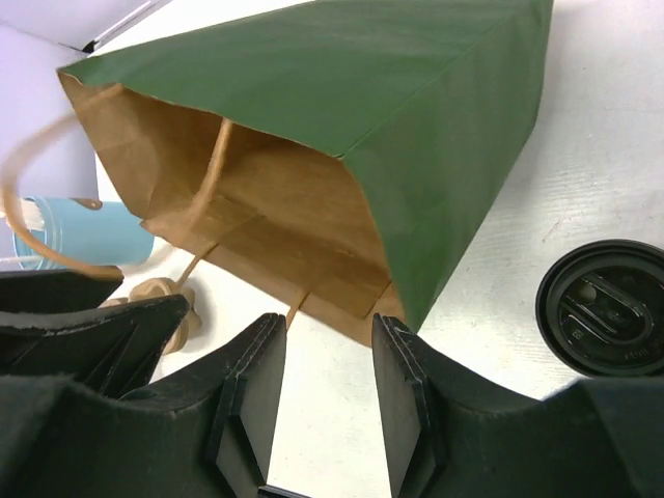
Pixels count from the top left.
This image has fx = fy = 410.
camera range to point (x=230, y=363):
87 mm.
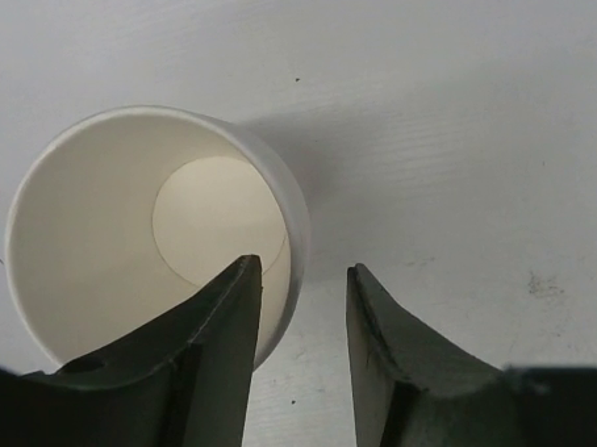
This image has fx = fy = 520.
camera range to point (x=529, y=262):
268 mm.
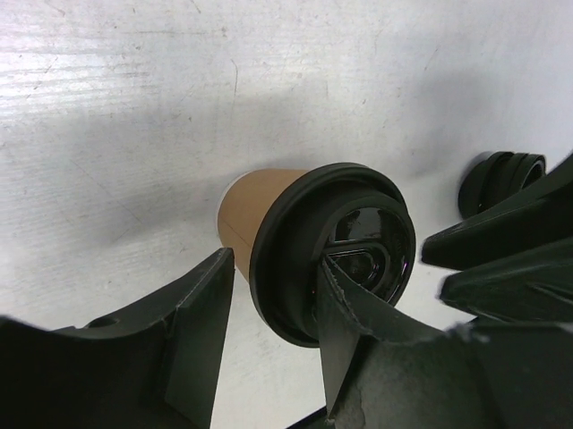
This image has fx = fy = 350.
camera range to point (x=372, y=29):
253 mm.
